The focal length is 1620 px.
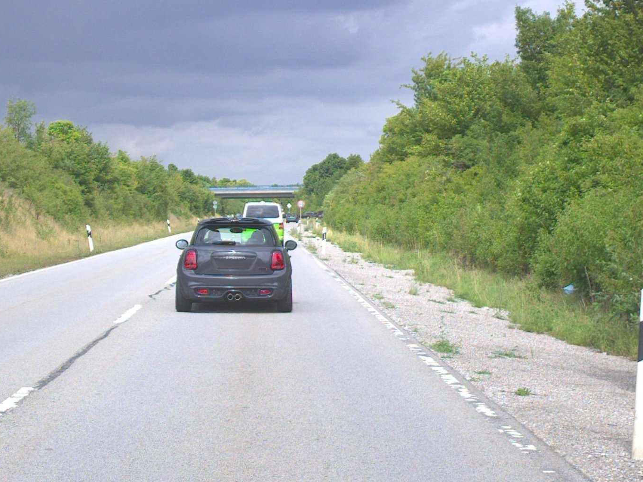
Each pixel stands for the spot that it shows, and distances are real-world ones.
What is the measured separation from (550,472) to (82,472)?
8.91ft

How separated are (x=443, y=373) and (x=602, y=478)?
5.74 metres

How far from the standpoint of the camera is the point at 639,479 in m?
9.31

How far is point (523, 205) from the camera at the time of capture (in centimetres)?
4140

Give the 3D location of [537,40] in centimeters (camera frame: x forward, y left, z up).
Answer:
(5265, -700, 647)

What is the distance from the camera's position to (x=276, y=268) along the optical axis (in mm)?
22668

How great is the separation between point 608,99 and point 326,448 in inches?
1195

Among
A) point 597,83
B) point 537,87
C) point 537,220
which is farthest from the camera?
point 537,87

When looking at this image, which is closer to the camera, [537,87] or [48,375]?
[48,375]

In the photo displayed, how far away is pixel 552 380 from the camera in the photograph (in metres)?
14.9

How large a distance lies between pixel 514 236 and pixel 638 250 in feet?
40.2

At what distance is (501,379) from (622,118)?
19485 mm

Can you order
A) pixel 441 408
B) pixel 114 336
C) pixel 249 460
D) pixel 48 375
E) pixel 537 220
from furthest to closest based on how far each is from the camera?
pixel 537 220 → pixel 114 336 → pixel 48 375 → pixel 441 408 → pixel 249 460

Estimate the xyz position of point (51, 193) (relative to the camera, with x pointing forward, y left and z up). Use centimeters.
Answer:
(7602, 1274, 224)

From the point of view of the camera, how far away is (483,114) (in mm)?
59678

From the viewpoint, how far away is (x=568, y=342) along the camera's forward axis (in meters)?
22.2

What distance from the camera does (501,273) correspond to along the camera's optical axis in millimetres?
36705

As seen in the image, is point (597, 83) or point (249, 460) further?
point (597, 83)

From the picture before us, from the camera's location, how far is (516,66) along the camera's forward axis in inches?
2060

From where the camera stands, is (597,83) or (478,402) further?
(597,83)

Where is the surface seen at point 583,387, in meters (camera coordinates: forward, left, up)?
(14.37, -2.32, -1.29)

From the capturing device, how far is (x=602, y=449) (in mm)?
10486

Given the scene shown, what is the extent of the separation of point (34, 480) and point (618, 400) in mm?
5646
